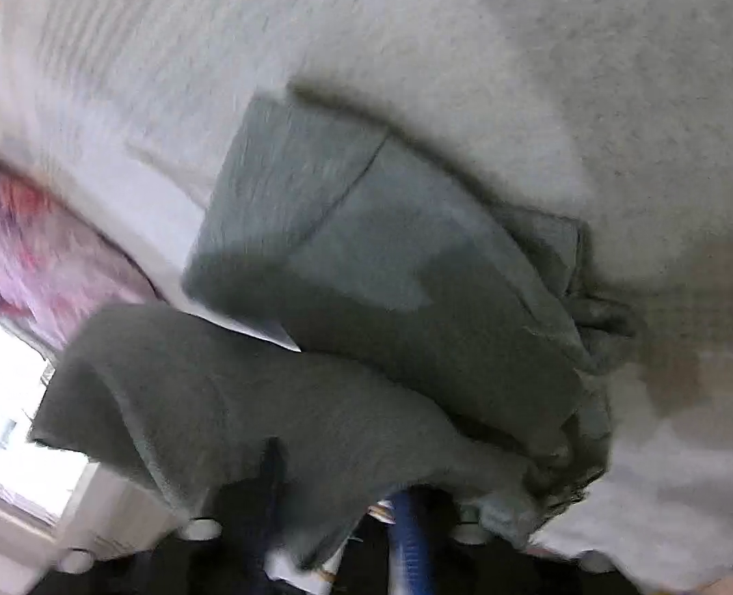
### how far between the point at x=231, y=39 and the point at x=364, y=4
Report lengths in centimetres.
Approximately 4.9 cm.

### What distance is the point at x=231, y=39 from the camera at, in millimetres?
Depth: 111 mm.

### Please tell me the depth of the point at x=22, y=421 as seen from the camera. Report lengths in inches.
Approximately 94.9 in.

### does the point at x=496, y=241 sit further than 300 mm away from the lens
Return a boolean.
False

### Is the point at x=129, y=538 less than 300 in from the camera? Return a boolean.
True

